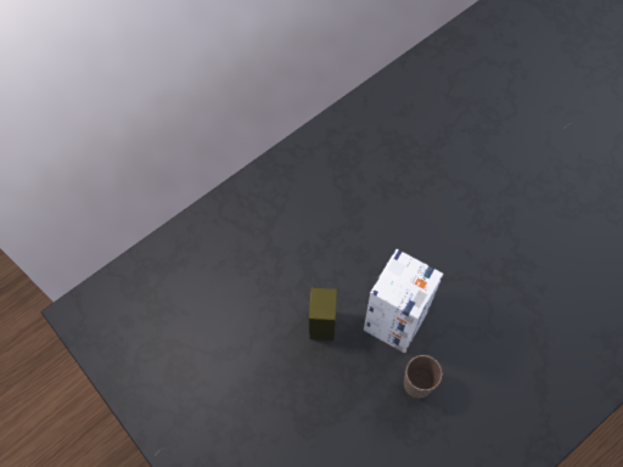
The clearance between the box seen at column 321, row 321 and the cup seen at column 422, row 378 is 0.103 meters.
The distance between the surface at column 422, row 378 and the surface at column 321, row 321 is 0.166 meters.
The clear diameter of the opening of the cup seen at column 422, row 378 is 0.042 meters.
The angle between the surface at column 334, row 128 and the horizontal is 0°.
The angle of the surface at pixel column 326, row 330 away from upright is 0°.
